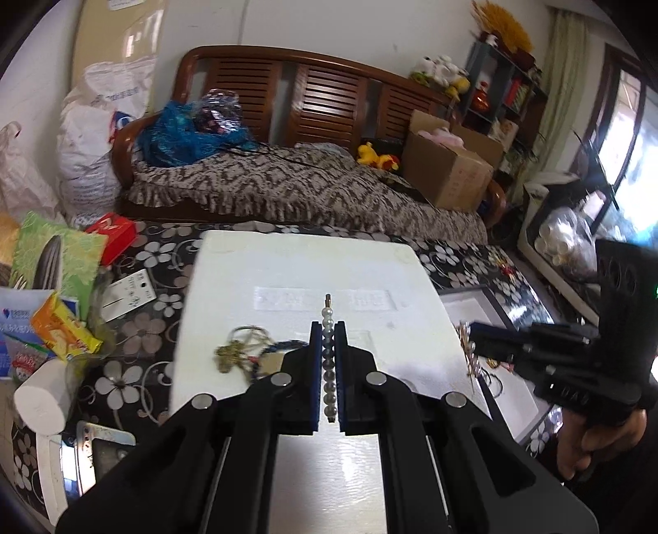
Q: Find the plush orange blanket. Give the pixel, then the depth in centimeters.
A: There isn't a plush orange blanket in this view.
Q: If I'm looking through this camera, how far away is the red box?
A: 31.7 centimetres
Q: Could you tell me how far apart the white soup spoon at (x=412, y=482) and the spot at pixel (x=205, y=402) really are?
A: I can't see the white soup spoon here.
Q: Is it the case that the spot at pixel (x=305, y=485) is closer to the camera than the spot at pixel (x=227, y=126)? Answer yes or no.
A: yes
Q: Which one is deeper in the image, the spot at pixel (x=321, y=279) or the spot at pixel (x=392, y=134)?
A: the spot at pixel (x=392, y=134)
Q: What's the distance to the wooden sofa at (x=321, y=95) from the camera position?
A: 107.9 centimetres
